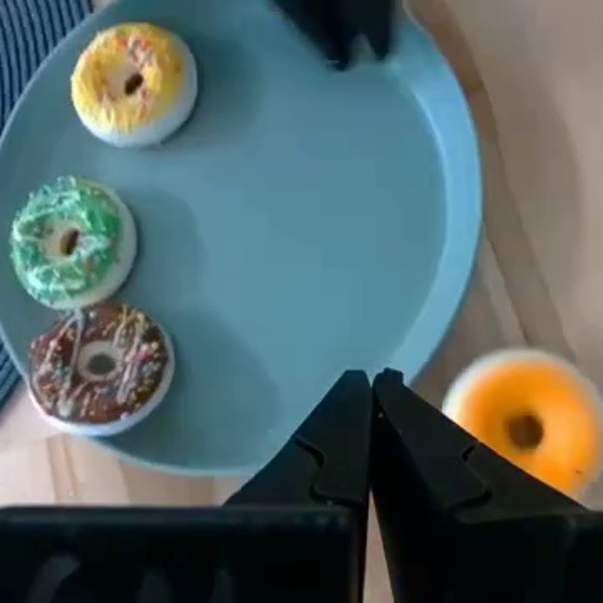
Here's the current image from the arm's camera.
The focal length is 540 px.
If this photo were flipped upside down, would the yellow donut at pixel (134, 82) appear below the brown donut at pixel (99, 362)?
Answer:
yes
Rotating the picture 90 degrees counterclockwise, which would sit farther left, the yellow donut at pixel (134, 82) or the brown donut at pixel (99, 362)?
Answer:
the yellow donut
Suppose a grasp at the current spot misses the brown donut at pixel (99, 362). Seen from the camera, which side of the empty grasp is the brown donut at pixel (99, 362) on, right or left?
Answer:
left
